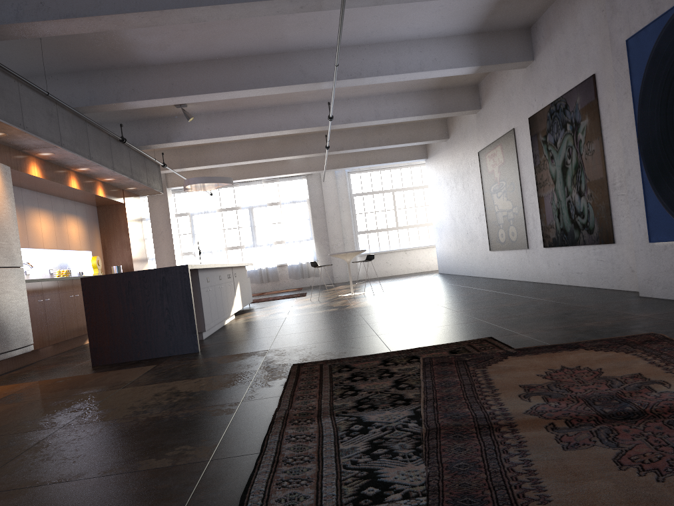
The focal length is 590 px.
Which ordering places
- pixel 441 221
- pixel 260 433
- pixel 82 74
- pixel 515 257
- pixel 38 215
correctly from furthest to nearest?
pixel 441 221, pixel 515 257, pixel 38 215, pixel 82 74, pixel 260 433

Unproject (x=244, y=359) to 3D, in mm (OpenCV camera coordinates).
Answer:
(-860, 989, 5491)

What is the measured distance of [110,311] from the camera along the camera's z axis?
6.44 m

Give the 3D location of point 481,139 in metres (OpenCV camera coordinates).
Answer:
(2.99, -2.35, 12.16)

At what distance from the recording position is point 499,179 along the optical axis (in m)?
11.3

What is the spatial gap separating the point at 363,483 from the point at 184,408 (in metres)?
2.01

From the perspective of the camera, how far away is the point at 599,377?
3069 mm

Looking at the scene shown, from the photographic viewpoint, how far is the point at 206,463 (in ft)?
8.51

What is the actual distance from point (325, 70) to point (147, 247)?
13.1 meters

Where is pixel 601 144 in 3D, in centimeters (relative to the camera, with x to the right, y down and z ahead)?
(329, -135, 724)

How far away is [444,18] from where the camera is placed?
8.26 metres

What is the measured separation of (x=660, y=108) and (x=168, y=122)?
891 cm

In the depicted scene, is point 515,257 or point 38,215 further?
point 515,257

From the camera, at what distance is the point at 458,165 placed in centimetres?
1420

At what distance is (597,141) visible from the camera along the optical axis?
7.33 m

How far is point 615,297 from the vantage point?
21.5 feet

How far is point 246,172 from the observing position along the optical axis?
17470mm

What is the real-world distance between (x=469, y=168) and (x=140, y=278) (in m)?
8.79

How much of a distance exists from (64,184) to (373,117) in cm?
582

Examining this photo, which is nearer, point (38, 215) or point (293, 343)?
point (293, 343)

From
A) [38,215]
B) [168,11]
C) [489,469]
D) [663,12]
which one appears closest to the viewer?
[489,469]

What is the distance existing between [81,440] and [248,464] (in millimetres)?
1311
